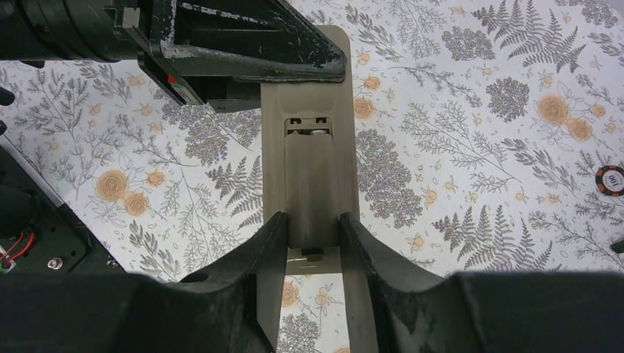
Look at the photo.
If I'm looking through this camera, how far away is the point at 199,132?

40.9 cm

Range to the point at 544,165?

39.8 cm

Say the depth of the point at 191,209.

39.1 cm

How much distance separates the camera from the point at 538,43?

42.9 cm

Judge whether the point at 416,115 lies more than 30 cm away from the camera. Write 1 for yes and 0 for no.

1

Depth estimate for the point at 376,233, please.

38.4 cm

please estimate depth for the point at 448,181

39.5 cm

